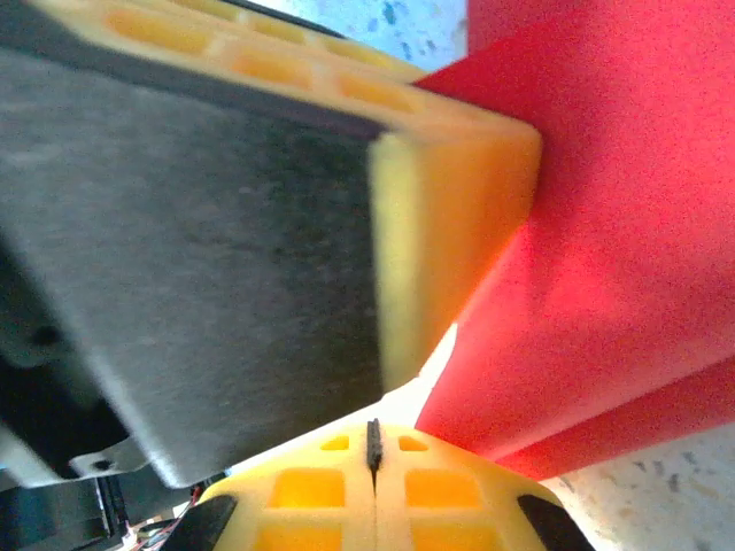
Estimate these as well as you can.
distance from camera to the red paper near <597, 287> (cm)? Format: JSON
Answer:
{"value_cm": 6.6}
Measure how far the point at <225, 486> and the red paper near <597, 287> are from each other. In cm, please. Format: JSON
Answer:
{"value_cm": 6.2}
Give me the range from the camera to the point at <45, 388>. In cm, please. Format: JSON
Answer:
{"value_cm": 6.3}
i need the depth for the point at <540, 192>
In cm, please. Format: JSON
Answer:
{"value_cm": 7.1}
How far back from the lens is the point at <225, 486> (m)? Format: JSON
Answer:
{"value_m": 0.065}
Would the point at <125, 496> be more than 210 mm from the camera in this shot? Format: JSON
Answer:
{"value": true}
